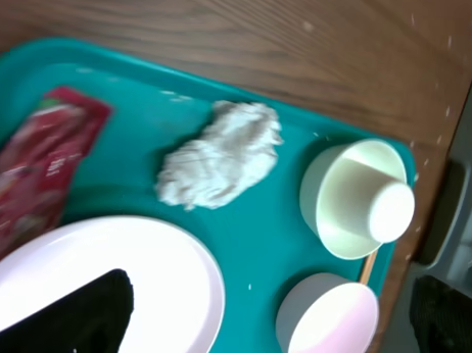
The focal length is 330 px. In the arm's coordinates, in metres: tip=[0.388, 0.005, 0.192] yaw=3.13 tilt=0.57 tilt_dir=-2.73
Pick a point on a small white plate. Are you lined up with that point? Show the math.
Small white plate: at (139, 245)
Where the gripper would land: (145, 161)
Offset right in the picture ≈ -0.010 m
Offset up in the picture ≈ -0.068 m
Picture right, in the arm's axes = (cos(yaw), sin(yaw)) = (cos(3.13), sin(3.13)) = (-1.000, 0.012)
Picture up, in the arm's axes = (-sin(yaw), cos(yaw)) = (-0.012, -1.000)
Move = offset right × picture right + offset up × picture up = -0.010 × (-1.000, 0.012) + (-0.068) × (-0.012, -1.000) = (0.011, 0.068) m
Target = tip + move = (0.388, 0.005) + (0.011, 0.068) = (0.399, 0.073) m
Distance to move = √(0.011² + 0.068²) = 0.069 m
Lined up (within 0.02 m)? 0.069 ≥ 0.02, so no
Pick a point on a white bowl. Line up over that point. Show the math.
White bowl: at (327, 316)
Where the gripper would land: (145, 161)
Offset right in the picture ≈ 0.191 m
Offset up in the picture ≈ -0.209 m
Picture right, in the arm's axes = (cos(yaw), sin(yaw)) = (cos(3.13), sin(3.13)) = (-1.000, 0.012)
Picture up, in the arm's axes = (-sin(yaw), cos(yaw)) = (-0.012, -1.000)
Move = offset right × picture right + offset up × picture up = 0.191 × (-1.000, 0.012) + (-0.209) × (-0.012, -1.000) = (-0.188, 0.211) m
Target = tip + move = (0.388, 0.005) + (-0.188, 0.211) = (0.200, 0.216) m
Distance to move = √((-0.188)² + 0.211²) = 0.283 m
Already lined up (within 0.02 m)? 0.283 ≥ 0.02, so no
